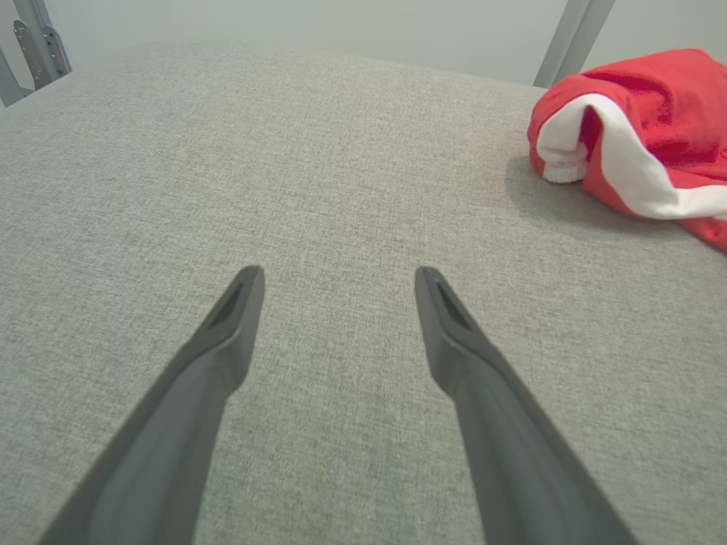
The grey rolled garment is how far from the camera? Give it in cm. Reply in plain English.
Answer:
I can't see the grey rolled garment here.
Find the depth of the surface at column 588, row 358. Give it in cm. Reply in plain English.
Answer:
In this image, the depth of the surface at column 588, row 358 is roughly 16.3 centimetres.
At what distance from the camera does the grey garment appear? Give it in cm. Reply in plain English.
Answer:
The camera can't see the grey garment from here.
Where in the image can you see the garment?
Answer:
column 668, row 147
